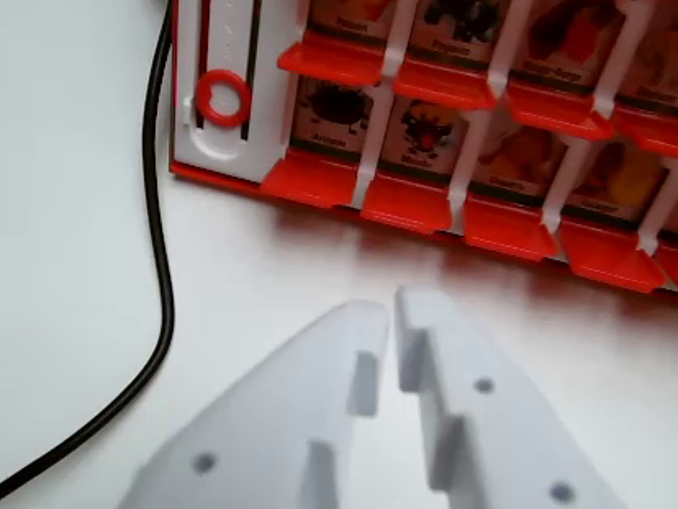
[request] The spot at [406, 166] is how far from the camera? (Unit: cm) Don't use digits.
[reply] nineteen centimetres
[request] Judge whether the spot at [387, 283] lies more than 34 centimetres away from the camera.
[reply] nope
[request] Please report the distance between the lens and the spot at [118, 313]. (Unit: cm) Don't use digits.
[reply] twenty centimetres
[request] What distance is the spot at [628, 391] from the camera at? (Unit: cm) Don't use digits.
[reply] nineteen centimetres
